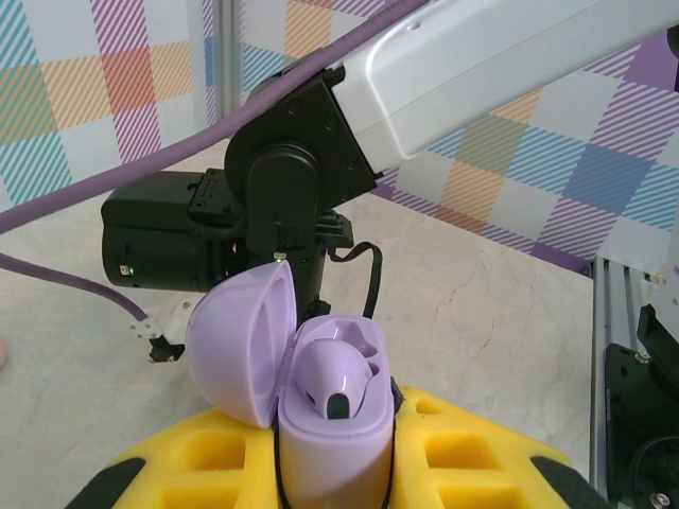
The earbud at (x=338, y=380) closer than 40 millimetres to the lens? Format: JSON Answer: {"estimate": false}
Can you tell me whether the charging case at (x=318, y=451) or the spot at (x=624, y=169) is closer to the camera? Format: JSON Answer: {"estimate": "charging case at (x=318, y=451)"}
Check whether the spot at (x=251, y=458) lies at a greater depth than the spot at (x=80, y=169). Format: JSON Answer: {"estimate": false}
